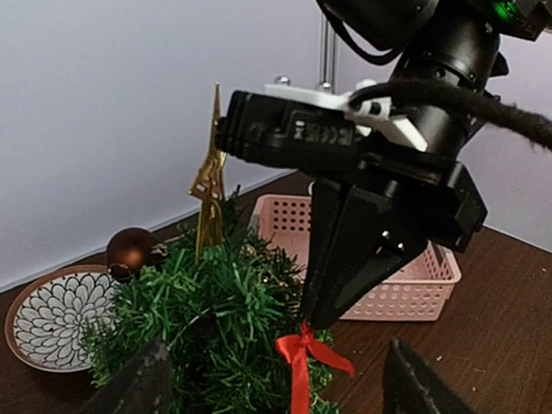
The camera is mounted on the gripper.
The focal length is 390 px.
Distance-wise, which is closer to the fingertips: the gold star topper at <208, 188> or the red ribbon bow at <293, 346>? The red ribbon bow
my fingertips and the brown bauble at <129, 249>, less than 140 millimetres apart? Write 1 for yes and 0 for no. 0
